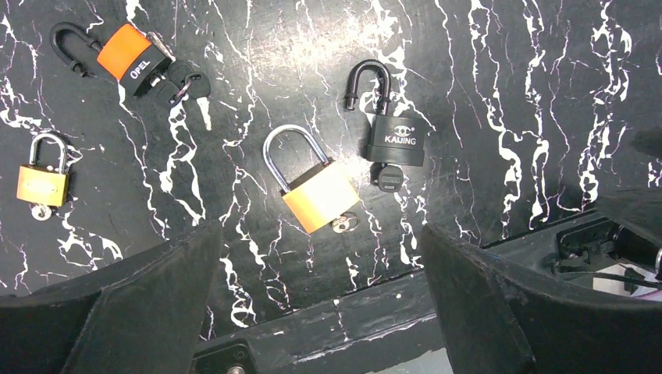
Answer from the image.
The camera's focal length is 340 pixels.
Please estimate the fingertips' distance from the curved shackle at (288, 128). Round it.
around 20 cm
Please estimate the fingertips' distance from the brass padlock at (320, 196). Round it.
around 19 cm
